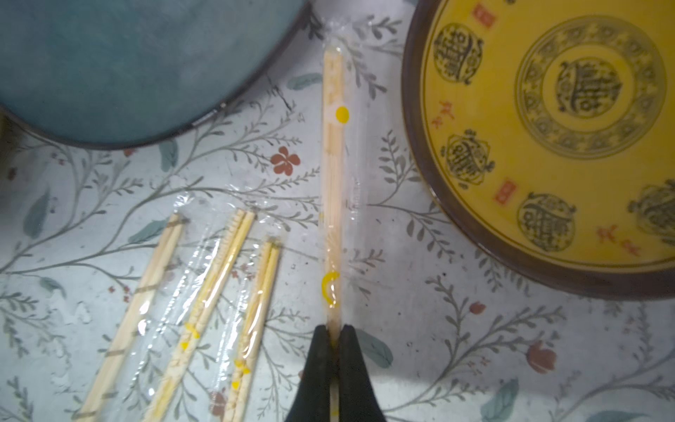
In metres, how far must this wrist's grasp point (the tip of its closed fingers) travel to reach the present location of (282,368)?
0.046

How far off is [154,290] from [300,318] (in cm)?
8.3

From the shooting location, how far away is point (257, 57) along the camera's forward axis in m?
0.098

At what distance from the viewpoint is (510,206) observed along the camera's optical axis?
102mm

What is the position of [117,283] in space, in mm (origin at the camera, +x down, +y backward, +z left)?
(41, -134, 123)

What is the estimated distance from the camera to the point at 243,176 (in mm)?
124

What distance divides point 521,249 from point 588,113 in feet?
0.203

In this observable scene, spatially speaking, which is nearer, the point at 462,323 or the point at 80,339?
the point at 462,323

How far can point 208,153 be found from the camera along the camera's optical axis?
126 millimetres

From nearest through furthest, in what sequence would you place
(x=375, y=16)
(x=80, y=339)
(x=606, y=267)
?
(x=606, y=267)
(x=375, y=16)
(x=80, y=339)

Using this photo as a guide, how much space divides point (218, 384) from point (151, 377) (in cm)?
3.8

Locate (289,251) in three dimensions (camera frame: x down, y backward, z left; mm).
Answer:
(21, -120, 23)

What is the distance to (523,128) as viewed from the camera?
4.04 inches

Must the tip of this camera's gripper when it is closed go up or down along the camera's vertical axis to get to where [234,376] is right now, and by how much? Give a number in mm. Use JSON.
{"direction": "down", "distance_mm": 31}

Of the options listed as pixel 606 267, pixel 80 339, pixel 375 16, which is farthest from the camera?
pixel 80 339

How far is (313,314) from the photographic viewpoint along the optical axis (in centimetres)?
11.8

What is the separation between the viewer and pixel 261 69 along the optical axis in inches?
3.73

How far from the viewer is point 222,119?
0.125 meters

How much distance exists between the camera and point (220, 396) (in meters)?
0.125

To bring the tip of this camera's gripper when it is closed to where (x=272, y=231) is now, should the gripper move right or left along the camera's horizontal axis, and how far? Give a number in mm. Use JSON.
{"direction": "left", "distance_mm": 33}

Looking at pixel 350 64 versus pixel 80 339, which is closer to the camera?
pixel 350 64

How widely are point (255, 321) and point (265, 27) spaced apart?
13.0 cm

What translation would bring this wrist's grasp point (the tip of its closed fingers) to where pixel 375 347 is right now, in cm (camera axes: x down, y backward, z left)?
(1.3, -1.9, -1.9)

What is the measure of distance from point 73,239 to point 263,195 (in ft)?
0.393

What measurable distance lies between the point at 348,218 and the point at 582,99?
0.110 meters

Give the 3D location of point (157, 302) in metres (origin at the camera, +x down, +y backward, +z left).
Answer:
(0.049, -0.129, 0.097)

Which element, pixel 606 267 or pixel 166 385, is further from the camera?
pixel 166 385
